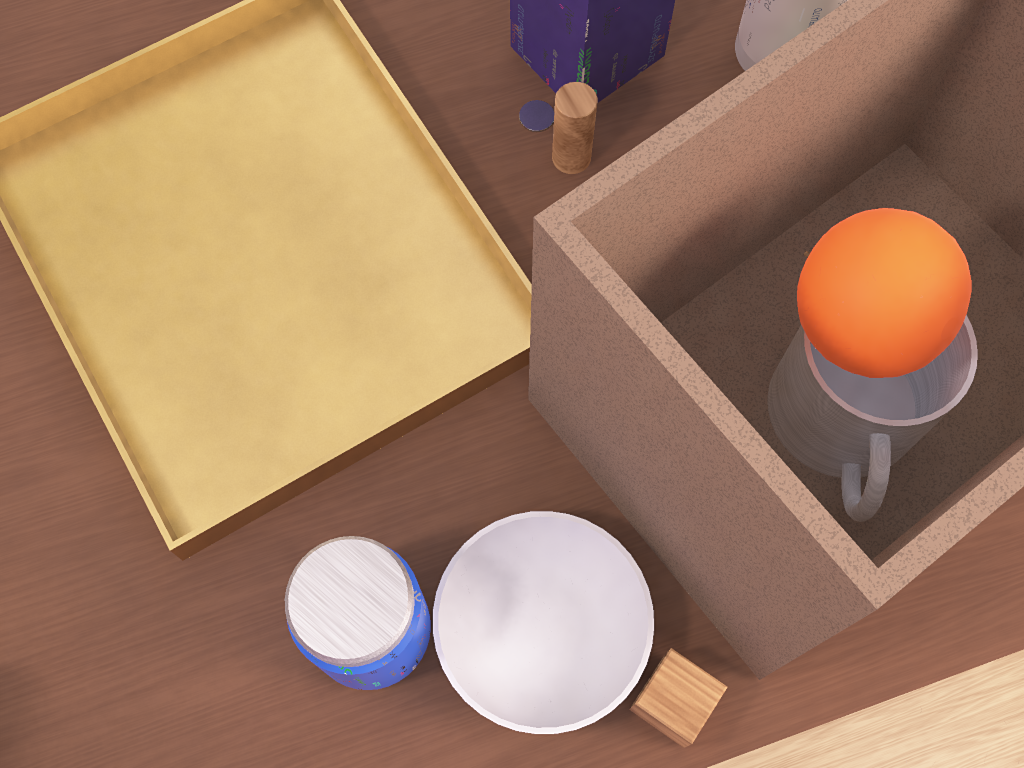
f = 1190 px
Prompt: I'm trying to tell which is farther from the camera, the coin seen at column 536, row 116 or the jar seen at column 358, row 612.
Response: the coin

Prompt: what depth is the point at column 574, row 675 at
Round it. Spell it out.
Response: sixty-three centimetres

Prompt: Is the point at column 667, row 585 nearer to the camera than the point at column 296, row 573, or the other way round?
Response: the point at column 296, row 573

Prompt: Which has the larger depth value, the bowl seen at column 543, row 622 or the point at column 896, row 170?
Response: the point at column 896, row 170

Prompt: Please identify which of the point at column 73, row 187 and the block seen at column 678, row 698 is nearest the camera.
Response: the block seen at column 678, row 698

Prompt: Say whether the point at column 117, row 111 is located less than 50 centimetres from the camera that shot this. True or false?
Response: false

